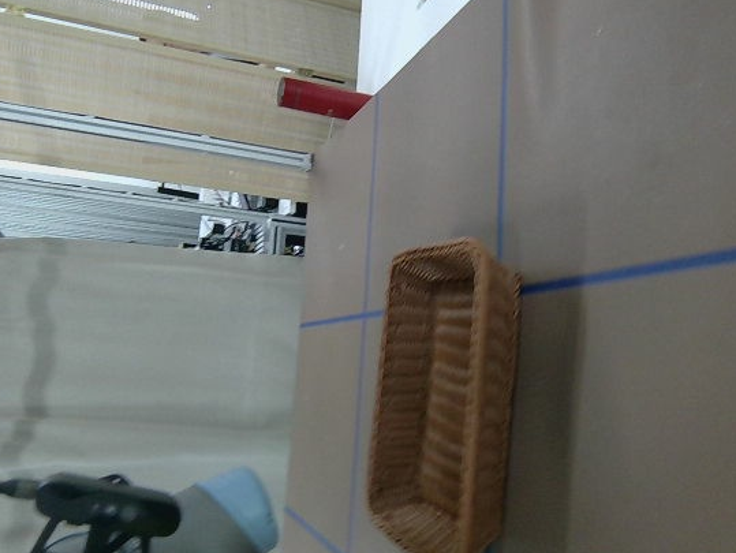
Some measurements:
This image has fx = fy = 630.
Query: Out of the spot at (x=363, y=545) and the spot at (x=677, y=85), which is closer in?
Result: the spot at (x=677, y=85)
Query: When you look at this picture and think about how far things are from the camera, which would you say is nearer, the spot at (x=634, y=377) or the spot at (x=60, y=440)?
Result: the spot at (x=634, y=377)
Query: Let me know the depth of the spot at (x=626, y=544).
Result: 0.494 m
